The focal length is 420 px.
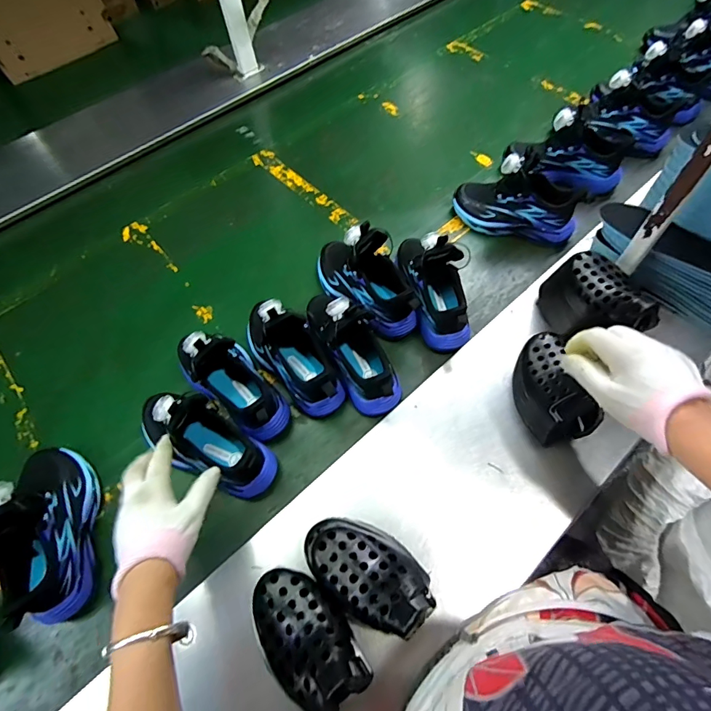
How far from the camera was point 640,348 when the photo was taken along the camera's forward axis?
0.37m

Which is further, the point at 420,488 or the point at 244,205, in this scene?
the point at 244,205

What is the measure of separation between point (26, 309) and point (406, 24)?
1092mm

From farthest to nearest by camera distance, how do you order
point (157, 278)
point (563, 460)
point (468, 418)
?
1. point (157, 278)
2. point (468, 418)
3. point (563, 460)

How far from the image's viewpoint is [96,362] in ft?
2.08

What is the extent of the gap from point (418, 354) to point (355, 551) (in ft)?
0.96

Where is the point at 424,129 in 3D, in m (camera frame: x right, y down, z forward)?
(0.146, -0.481, 0.885)

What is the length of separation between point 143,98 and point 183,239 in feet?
6.12

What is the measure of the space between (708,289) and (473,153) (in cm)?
47.8

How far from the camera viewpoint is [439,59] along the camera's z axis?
1.01m

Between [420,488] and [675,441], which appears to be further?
[420,488]

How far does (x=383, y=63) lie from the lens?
3.265 ft

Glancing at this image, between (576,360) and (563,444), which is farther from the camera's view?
(563,444)

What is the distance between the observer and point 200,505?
420mm

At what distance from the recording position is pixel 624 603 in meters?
0.42

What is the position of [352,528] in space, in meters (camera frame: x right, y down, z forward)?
(-0.003, 0.185, 0.444)

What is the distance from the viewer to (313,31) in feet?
3.60

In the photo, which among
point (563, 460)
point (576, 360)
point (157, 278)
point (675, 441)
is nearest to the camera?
point (675, 441)

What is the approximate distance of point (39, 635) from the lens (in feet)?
1.53

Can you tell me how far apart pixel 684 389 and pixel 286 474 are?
432 millimetres

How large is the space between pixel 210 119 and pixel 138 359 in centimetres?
65.8

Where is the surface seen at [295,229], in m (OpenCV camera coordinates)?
(-0.109, -0.230, 0.757)

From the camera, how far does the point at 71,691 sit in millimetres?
427
